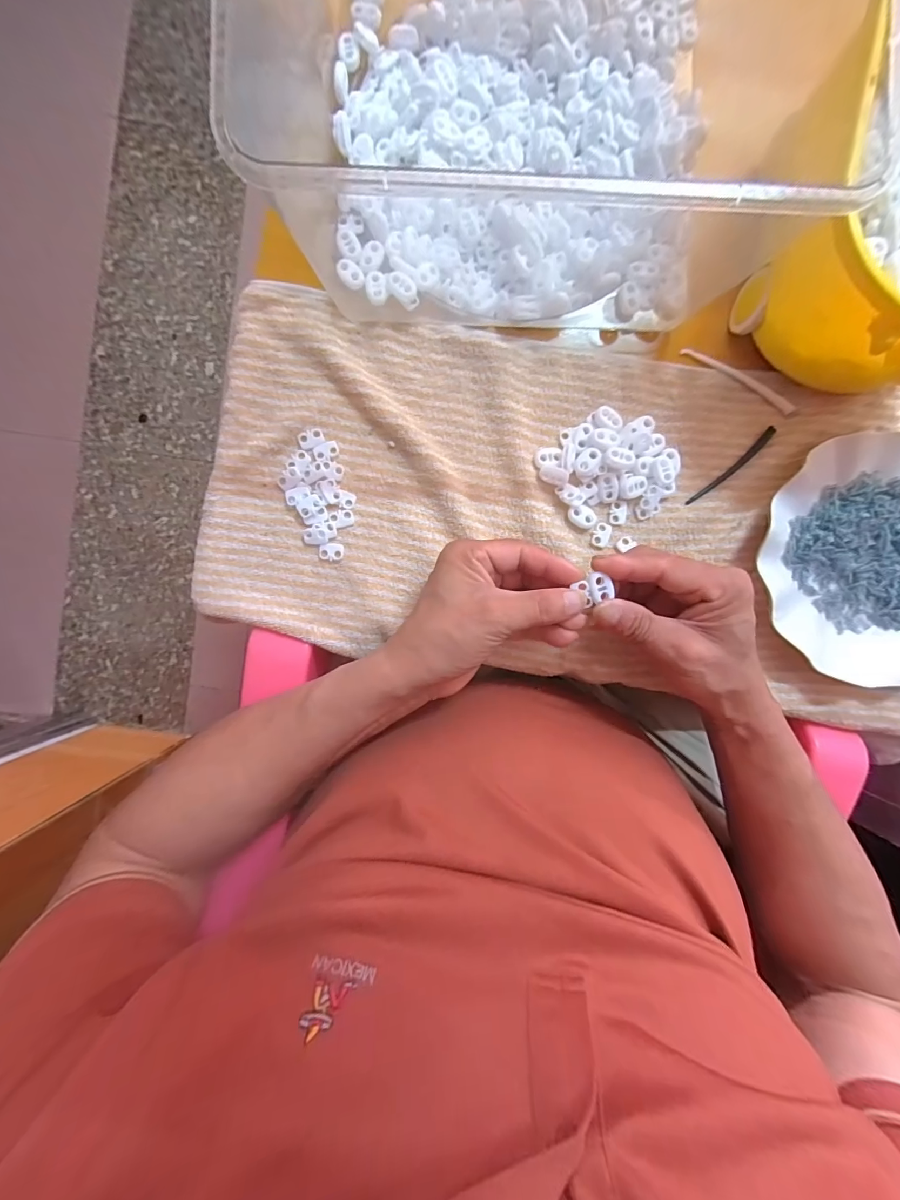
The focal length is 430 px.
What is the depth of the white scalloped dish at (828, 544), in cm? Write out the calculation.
Edges: (861, 432), (860, 687)
True span across the view ~ 19.1 cm
Apparent span = sqrt((861 - 860)**2 + (687 - 432)**2) = 255 px
Distance from the camera = focal length * true span / apparent span = 430 * 19.1 / 255 = 32.2 cm
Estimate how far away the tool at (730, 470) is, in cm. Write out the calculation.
Edges: (687, 506), (775, 427)
True span across the view ~ 9.1 cm
Apparent span = sqrt((775 - 687)**2 + (506 - 427)**2) = 118 px
Distance from the camera = focal length * true span / apparent span = 430 * 9.1 / 118 = 33.2 cm
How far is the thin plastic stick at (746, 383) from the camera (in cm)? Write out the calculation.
Edges: (686, 348), (795, 412)
True span across the view ~ 9.7 cm
Apparent span = sqrt((795 - 686)**2 + (412 - 348)**2) = 126 px
Distance from the camera = focal length * true span / apparent span = 430 * 9.7 / 126 = 33.1 cm
